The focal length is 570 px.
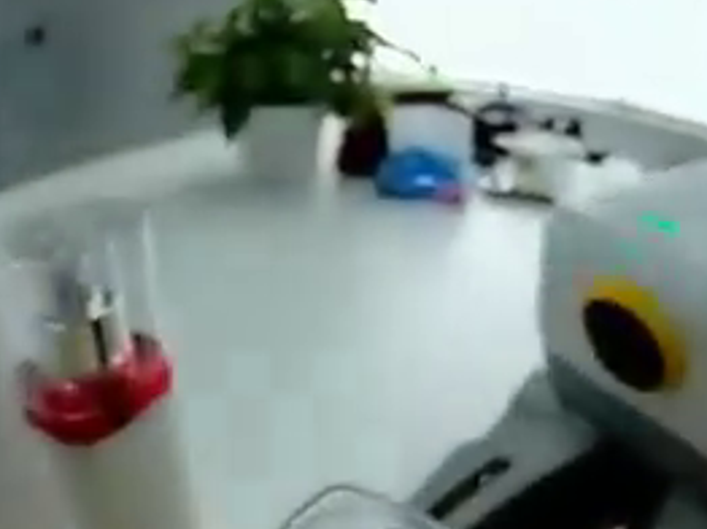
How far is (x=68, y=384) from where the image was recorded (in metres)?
0.12

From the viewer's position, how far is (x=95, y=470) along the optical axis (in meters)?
0.12

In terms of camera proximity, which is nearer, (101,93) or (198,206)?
(198,206)

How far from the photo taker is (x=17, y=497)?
100 millimetres

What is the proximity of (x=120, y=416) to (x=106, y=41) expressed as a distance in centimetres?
291.7

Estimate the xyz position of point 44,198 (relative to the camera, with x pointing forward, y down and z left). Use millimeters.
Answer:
(913, -145, 537)

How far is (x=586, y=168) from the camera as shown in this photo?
4.097 ft

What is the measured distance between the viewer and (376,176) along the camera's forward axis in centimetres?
85.0

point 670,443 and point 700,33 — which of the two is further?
point 700,33

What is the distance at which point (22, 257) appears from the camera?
0.11 m

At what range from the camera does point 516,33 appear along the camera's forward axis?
2.00 m

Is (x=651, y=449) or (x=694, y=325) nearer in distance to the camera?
(x=694, y=325)

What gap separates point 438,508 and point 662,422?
6.7 cm

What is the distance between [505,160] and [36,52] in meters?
2.71

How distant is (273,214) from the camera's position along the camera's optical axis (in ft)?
2.44

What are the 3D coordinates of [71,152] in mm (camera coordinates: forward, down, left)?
(2812, -679, 1484)

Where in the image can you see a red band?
[101,400]

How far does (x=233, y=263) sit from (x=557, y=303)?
1.557ft
